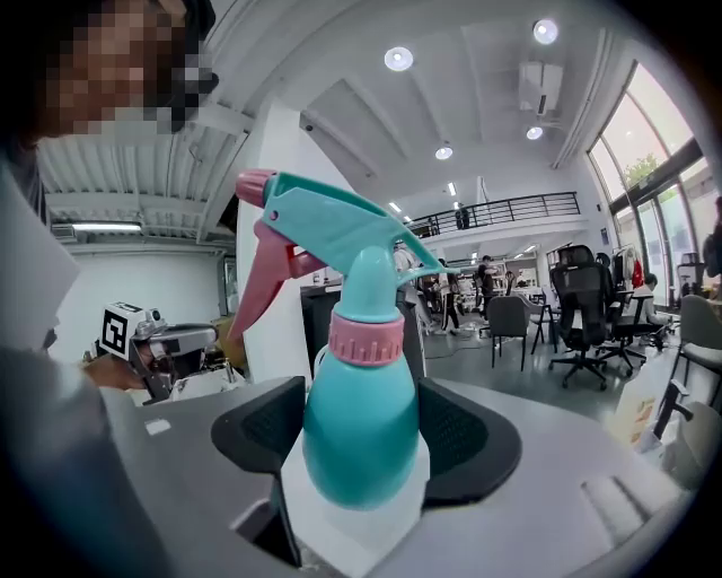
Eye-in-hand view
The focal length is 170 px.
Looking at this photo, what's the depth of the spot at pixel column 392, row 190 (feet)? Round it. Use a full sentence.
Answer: The distance between the camera and the spot at pixel column 392, row 190 comes out to 21 ft.
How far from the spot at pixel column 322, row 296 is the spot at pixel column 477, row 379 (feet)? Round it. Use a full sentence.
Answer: distance from the spot at pixel column 477, row 379 to the spot at pixel column 322, row 296 is roughly 6 ft
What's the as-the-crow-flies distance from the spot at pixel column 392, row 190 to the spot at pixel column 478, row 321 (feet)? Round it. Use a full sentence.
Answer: The distance from the spot at pixel column 392, row 190 to the spot at pixel column 478, row 321 is 19 ft.
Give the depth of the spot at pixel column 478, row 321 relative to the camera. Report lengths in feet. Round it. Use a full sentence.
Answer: The distance between the lens and the spot at pixel column 478, row 321 is 13 ft.
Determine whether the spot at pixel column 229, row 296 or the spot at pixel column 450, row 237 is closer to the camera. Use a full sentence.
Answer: Comparing how far the spot at pixel column 229, row 296 and the spot at pixel column 450, row 237 are from the camera, the nearer is the spot at pixel column 229, row 296.
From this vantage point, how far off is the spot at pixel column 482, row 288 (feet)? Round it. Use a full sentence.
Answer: The photo places the spot at pixel column 482, row 288 at a depth of 12 ft.
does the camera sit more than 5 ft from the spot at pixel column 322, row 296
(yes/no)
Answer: No.
